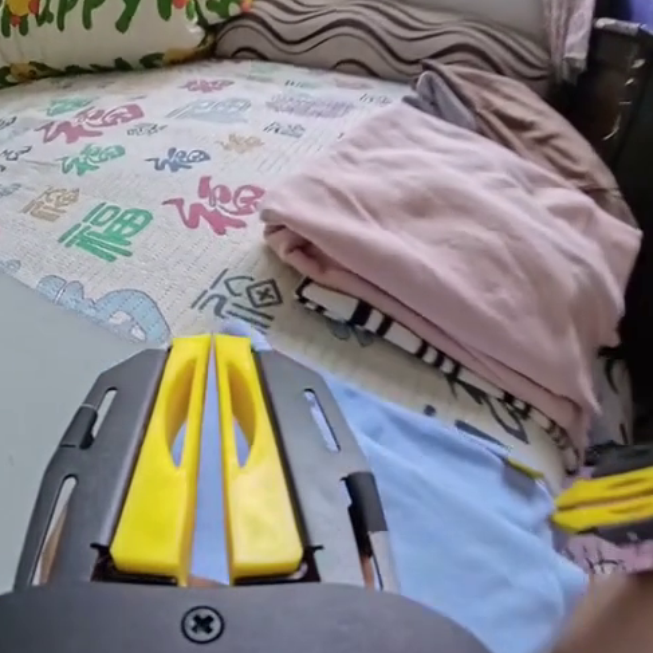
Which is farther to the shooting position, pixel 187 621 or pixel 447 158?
pixel 447 158

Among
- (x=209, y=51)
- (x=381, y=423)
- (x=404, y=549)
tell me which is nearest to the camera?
(x=404, y=549)

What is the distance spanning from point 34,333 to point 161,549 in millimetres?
292

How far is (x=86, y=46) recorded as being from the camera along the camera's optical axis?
0.81 meters

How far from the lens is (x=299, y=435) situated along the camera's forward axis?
8.6cm

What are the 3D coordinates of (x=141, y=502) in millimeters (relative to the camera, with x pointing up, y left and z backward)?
(-35, 34, -62)

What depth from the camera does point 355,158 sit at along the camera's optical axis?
1.276 ft

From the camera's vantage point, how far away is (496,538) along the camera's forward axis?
222 millimetres

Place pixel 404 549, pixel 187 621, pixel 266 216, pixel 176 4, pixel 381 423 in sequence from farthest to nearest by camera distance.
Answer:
pixel 176 4 > pixel 266 216 > pixel 381 423 > pixel 404 549 > pixel 187 621

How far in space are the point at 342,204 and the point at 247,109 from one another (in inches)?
18.71

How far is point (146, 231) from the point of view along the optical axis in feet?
1.25

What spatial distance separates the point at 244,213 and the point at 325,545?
16.10 inches

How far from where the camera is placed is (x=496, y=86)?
602mm

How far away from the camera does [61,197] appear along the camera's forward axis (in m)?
0.41

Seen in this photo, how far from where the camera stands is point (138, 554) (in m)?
0.05

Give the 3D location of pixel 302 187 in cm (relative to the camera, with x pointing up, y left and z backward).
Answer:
(13.2, 1.8, -34.7)

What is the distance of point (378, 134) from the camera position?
42.1cm

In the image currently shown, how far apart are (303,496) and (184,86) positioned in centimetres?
97.6

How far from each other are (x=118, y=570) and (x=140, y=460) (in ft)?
0.08

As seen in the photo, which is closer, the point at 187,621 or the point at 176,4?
the point at 187,621

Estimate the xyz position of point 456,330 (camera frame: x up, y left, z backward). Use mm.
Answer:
(-3, -109, -314)

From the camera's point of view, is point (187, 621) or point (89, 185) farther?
point (89, 185)

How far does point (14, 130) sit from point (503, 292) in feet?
3.17
